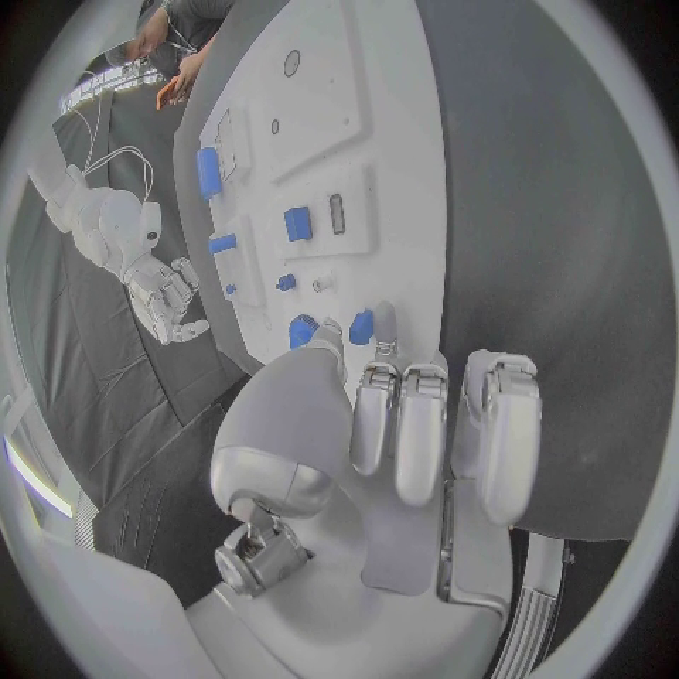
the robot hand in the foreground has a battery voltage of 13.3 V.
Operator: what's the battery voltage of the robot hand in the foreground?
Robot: 13.3 V
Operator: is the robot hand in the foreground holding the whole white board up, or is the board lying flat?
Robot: the board is lying flat on the table.
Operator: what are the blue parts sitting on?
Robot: a white table with white boards
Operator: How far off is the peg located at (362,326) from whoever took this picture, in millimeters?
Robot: 150 mm.
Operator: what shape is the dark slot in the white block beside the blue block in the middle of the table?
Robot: it's a narrow rectangle, longer than it is wide.
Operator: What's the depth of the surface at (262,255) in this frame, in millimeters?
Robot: 225 mm.
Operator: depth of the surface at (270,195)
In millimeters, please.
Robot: 175 mm.
